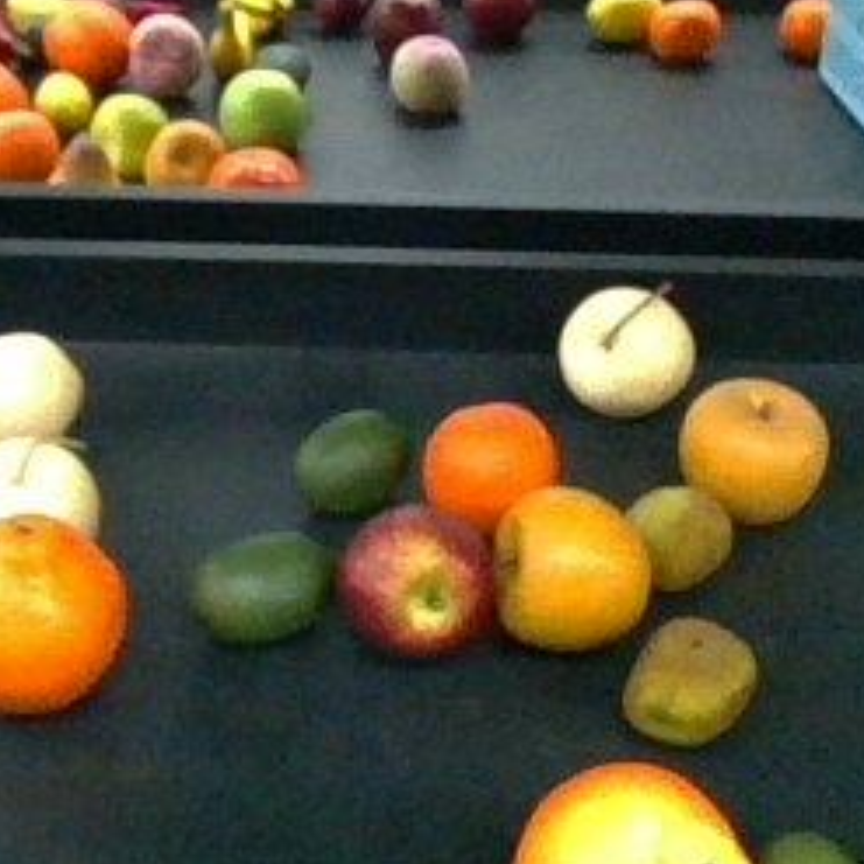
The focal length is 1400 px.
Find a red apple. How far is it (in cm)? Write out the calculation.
Location: (414, 571)
Edges: (337, 582), (491, 582)
Span in pixels = 491 - 337 = 154 px
Real span ~ 8.0 cm
Distance = focal length * real span / span in pixels = 1400 * 8.0 / 154 = 72.7 cm
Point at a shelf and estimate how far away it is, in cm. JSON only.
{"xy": [260, 851], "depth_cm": 63.3}
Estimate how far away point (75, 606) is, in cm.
67.7
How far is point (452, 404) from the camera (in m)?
0.956
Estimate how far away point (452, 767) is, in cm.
67.5
